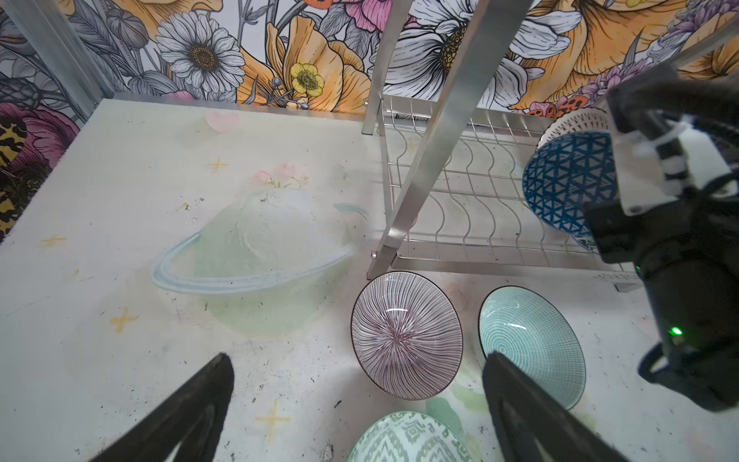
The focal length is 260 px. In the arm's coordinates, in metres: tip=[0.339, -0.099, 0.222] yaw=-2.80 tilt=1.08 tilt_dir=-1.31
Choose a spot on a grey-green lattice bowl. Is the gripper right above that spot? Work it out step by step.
Grey-green lattice bowl: pixel (524, 329)
Going straight down, the gripper lands at: (327, 401)
Error right in the image: about 0.231 m
Error up in the image: about 0.064 m
Image right, in the arm's axes = (cos(yaw), sin(yaw)) = (cos(-2.80), sin(-2.80)) = (-0.942, -0.335)
Image up, in the arm's axes = (-sin(yaw), cos(yaw)) = (0.335, -0.942)
Move = error right * image right + error up * image up = 0.231 * (-0.942, -0.335) + 0.064 * (0.335, -0.942) = (-0.196, -0.138) m
New position = tip + move = (0.339, -0.099) + (-0.196, -0.138) = (0.143, -0.237) m
Distance to move = sqrt((-0.196)^2 + (-0.138)^2) = 0.240 m
Lined up (within 0.02 m)? 0.240 >= 0.02, so no
